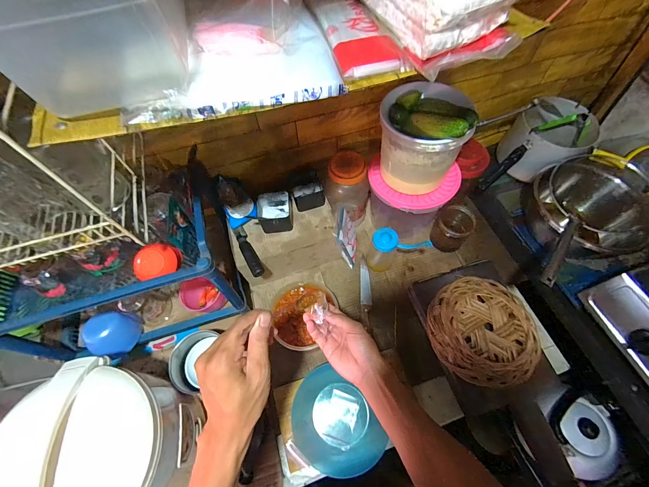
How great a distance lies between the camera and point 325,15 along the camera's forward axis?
339mm

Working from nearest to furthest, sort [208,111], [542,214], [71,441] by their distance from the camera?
[208,111], [71,441], [542,214]

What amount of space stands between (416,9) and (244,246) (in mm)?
533

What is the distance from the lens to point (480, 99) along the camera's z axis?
28.91 inches

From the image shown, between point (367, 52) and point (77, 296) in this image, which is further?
point (77, 296)

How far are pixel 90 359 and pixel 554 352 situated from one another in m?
0.94

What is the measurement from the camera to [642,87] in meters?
0.83

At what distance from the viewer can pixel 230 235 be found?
2.336 ft

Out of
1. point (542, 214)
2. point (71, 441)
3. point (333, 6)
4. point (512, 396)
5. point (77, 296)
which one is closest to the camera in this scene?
point (333, 6)

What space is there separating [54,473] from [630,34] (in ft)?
4.86

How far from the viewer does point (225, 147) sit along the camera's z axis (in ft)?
2.06

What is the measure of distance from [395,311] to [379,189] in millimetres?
311

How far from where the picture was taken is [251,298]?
76.8 centimetres

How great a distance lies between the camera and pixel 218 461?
0.934 feet

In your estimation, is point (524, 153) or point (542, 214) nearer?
point (542, 214)

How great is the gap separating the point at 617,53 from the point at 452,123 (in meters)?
0.72

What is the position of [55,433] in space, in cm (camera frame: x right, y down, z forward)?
(-37.1, 26.3, 40.4)

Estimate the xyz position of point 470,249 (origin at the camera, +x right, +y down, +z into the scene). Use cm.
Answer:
(40.3, 1.7, 80.5)

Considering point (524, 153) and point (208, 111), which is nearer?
point (208, 111)

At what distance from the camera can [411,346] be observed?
699 mm

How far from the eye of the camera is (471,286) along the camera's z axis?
0.68 metres

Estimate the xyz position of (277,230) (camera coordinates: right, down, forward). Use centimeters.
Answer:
(-10.9, -3.1, 68.3)

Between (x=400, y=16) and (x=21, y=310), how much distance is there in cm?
75.7
